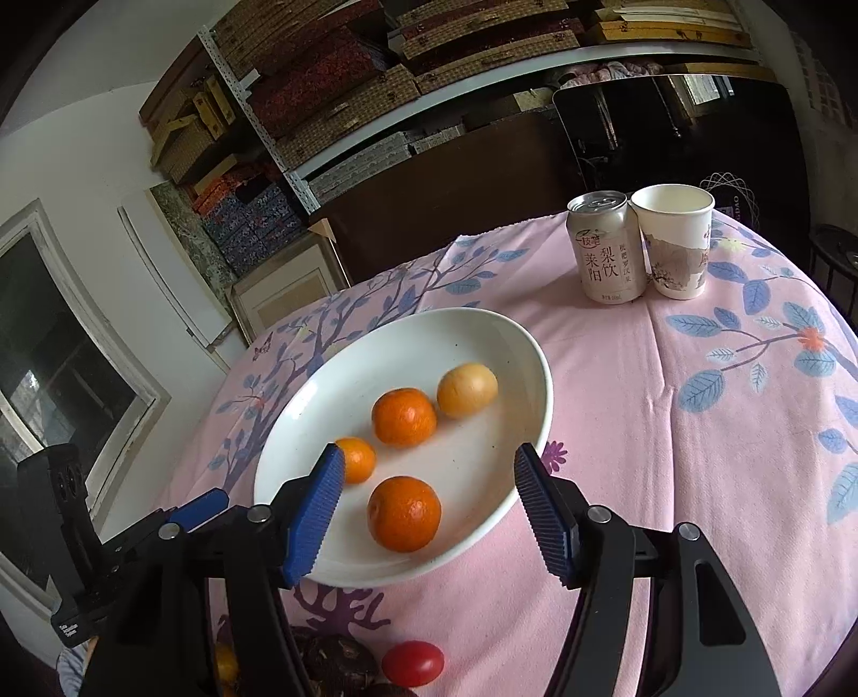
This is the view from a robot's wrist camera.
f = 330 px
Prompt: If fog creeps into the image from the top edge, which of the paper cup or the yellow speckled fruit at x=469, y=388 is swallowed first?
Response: the paper cup

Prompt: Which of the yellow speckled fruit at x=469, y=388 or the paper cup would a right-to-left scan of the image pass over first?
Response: the paper cup

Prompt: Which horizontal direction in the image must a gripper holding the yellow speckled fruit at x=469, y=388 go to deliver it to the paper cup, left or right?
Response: right

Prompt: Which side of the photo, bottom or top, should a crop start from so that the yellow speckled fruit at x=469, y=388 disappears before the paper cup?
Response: bottom

